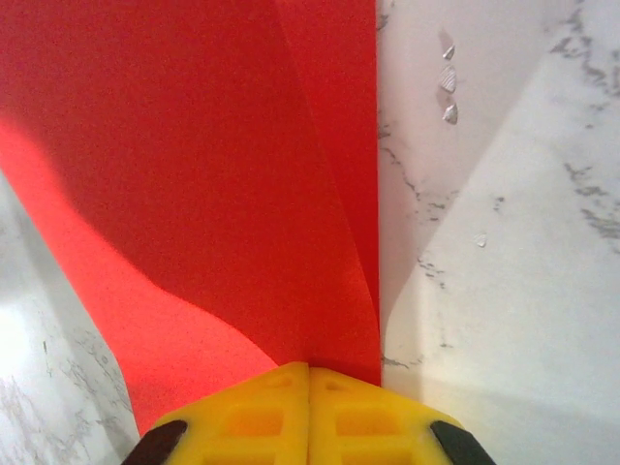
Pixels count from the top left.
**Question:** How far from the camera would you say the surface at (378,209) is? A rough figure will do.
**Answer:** Around 0.07 m

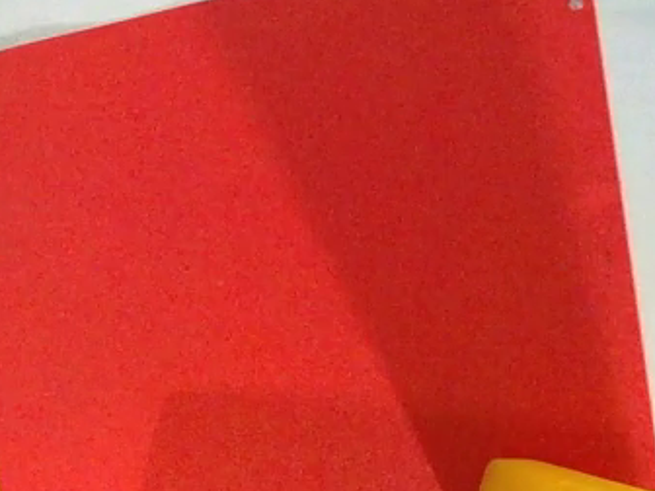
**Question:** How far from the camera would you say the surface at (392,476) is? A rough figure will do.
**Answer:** Around 0.10 m

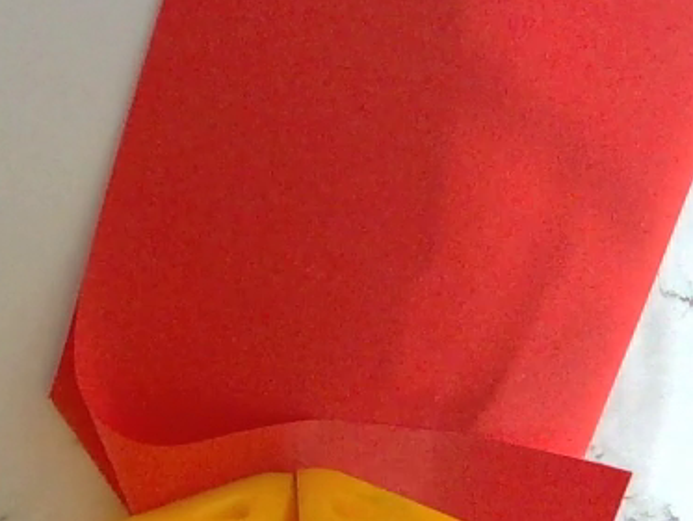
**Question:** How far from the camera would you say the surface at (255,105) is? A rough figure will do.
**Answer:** Around 0.07 m

